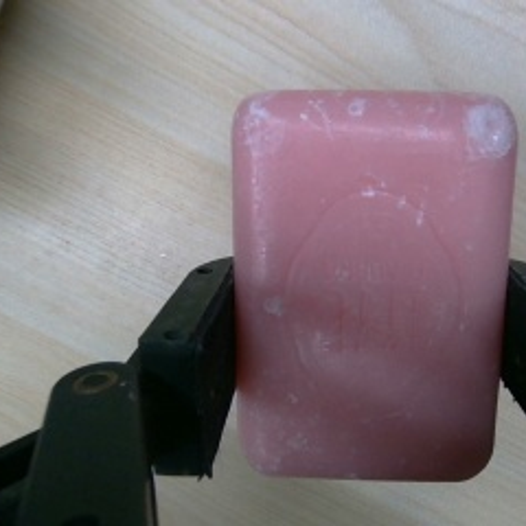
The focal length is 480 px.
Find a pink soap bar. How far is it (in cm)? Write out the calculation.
Location: (373, 169)
Edges: (374, 93), (374, 478)
Size in pixels = 478 − 93 = 385 px
Actual size ≈ 7.0 cm
Depth = focal length × actual size / size in pixels = 480 × 7.0 / 385 = 8.7 cm
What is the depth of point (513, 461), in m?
0.168
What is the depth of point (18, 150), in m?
0.155
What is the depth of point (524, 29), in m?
0.142
